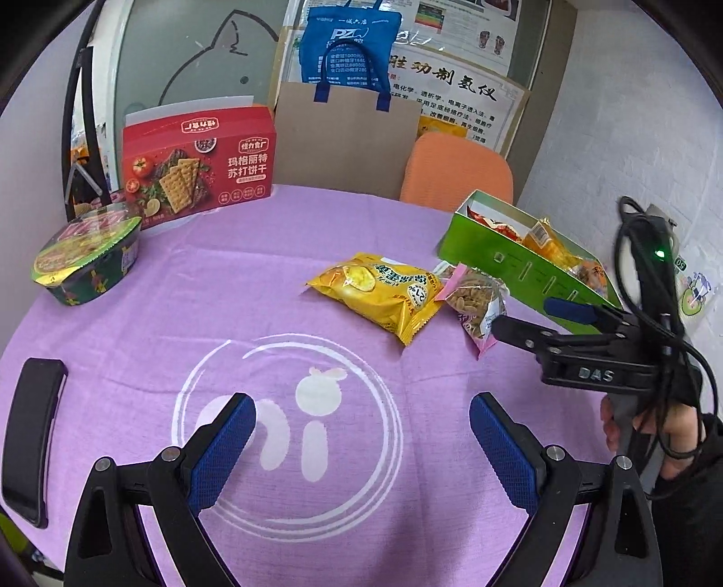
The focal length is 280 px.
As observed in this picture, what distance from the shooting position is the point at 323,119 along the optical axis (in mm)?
632

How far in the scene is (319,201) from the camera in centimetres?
41.4

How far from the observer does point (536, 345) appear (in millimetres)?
147

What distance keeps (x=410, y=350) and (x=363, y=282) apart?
0.068 meters

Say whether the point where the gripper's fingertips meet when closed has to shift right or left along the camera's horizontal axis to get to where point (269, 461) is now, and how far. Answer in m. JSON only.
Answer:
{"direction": "left", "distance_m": 0.054}

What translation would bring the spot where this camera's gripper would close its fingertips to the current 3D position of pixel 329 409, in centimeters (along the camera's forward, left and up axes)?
(4.6, 2.2, -2.6)

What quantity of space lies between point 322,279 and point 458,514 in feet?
0.681

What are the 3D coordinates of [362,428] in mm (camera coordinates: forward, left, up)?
(171, 0, -72)

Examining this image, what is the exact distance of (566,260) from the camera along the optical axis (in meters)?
0.287

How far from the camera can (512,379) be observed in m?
0.225

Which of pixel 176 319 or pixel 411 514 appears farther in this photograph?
pixel 176 319

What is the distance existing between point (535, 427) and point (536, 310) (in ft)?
0.604

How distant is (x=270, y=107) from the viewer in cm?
61.7

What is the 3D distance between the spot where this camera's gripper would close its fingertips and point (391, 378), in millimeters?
77

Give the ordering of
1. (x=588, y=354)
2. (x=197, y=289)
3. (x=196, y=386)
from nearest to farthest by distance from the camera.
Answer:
(x=588, y=354) < (x=196, y=386) < (x=197, y=289)

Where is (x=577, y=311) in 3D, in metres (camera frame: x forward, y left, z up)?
(0.191, -0.188, 0.005)

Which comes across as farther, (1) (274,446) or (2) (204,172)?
(2) (204,172)

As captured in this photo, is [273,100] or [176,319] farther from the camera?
[273,100]

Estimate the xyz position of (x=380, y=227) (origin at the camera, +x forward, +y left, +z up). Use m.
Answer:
(0.384, -0.025, 0.129)

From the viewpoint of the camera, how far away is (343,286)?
0.227 m

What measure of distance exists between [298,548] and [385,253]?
31.0 centimetres

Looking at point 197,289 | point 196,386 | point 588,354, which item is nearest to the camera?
point 588,354

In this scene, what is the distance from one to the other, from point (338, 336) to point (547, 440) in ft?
0.663

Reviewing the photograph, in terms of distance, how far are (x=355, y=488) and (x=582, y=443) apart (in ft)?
0.707

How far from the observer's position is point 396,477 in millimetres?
149

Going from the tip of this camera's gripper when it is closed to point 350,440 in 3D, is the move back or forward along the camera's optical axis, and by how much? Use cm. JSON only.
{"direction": "forward", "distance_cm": 3.3}

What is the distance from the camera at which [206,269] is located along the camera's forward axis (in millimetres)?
249
